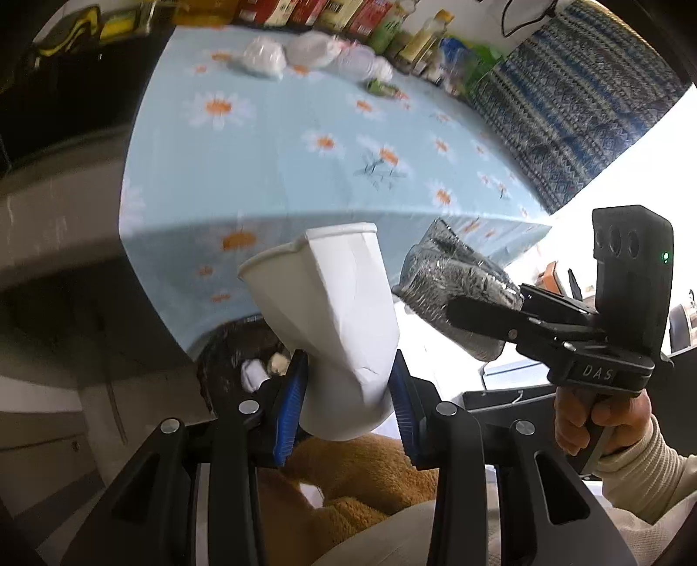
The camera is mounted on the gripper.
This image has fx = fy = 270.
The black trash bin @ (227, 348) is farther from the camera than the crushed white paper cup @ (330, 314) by 35 cm.
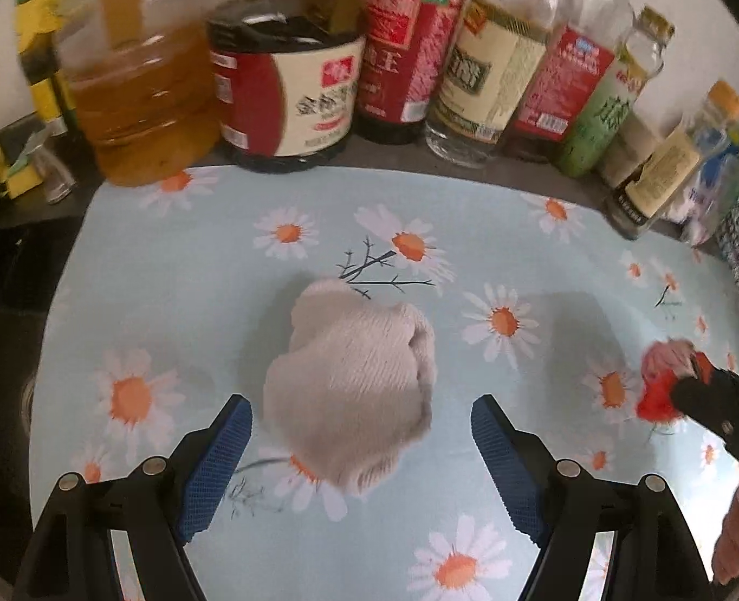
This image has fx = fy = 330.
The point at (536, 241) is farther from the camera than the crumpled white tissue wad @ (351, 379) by 11 cm.
